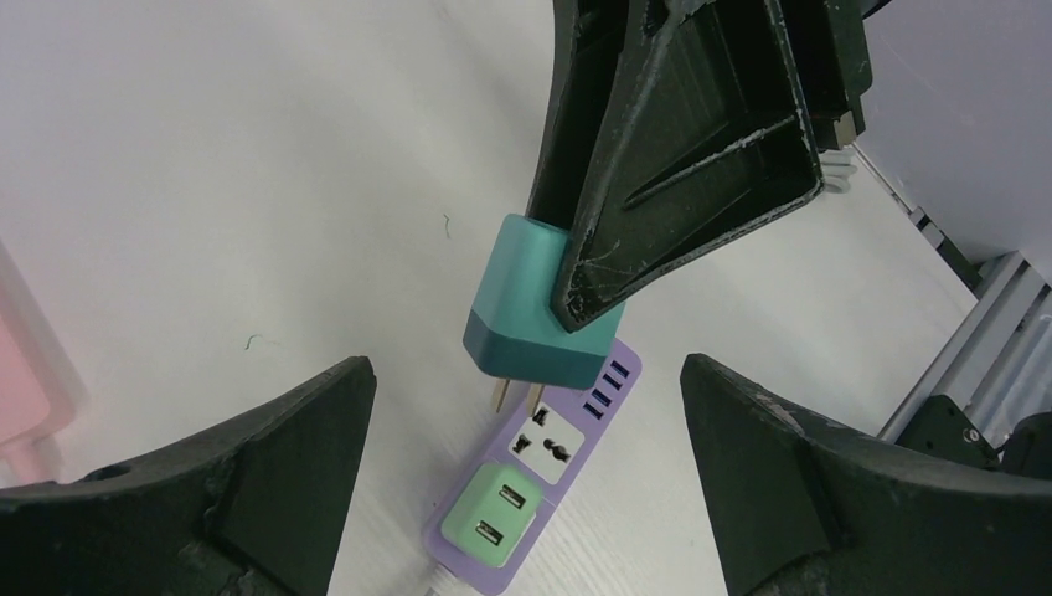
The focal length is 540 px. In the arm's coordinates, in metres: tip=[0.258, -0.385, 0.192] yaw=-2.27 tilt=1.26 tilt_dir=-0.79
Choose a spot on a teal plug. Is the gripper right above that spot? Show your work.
Teal plug: pixel (520, 347)
Going straight down, the gripper lands at: (522, 371)
Error right in the image ≈ -0.002 m
Error up in the image ≈ 0.006 m
Image right, in the arm's axes = (cos(yaw), sin(yaw)) = (cos(-2.27), sin(-2.27)) = (-0.644, -0.765)
Image up, in the arm's axes = (-sin(yaw), cos(yaw)) = (0.765, -0.644)
Move = error right · image right + error up · image up = -0.002 · (-0.644, -0.765) + 0.006 · (0.765, -0.644) = (0.006, -0.002) m
Goal = tip + move = (0.258, -0.385) + (0.006, -0.002) = (0.264, -0.387) m
Length of the move = √(0.006² + (-0.002)²) = 0.006 m
Lined up (within 0.02 m)? 0.006 < 0.02, so yes
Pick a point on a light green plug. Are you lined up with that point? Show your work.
Light green plug: pixel (488, 520)
Going straight down, the gripper lands at: (522, 371)
Error right in the image ≈ 0.011 m, ignoring height (the point only appears left of the landing spot because of the viewpoint)
Error up in the image ≈ -0.042 m
Image right, in the arm's axes = (cos(yaw), sin(yaw)) = (cos(-2.27), sin(-2.27)) = (-0.644, -0.765)
Image up, in the arm's axes = (-sin(yaw), cos(yaw)) = (0.765, -0.644)
Move = error right · image right + error up · image up = 0.011 · (-0.644, -0.765) + (-0.042) · (0.765, -0.644) = (-0.039, 0.019) m
Goal = tip + move = (0.258, -0.385) + (-0.039, 0.019) = (0.219, -0.366) m
Length of the move = √((-0.039)² + 0.019²) = 0.043 m
Lined up (within 0.02 m)? 0.043 ≥ 0.02, so no
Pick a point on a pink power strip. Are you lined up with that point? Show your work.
Pink power strip: pixel (34, 400)
Going straight down, the gripper lands at: (522, 371)
Error right in the image ≈ -0.190 m
Error up in the image ≈ 0.009 m, ignoring height (the point only appears below the landing spot because of the viewpoint)
Image right, in the arm's axes = (cos(yaw), sin(yaw)) = (cos(-2.27), sin(-2.27)) = (-0.644, -0.765)
Image up, in the arm's axes = (-sin(yaw), cos(yaw)) = (0.765, -0.644)
Move = error right · image right + error up · image up = -0.190 · (-0.644, -0.765) + 0.009 · (0.765, -0.644) = (0.129, 0.140) m
Goal = tip + move = (0.258, -0.385) + (0.129, 0.140) = (0.387, -0.245) m
Length of the move = √(0.129² + 0.140²) = 0.190 m
Lined up (within 0.02 m)? 0.190 ≥ 0.02, so no
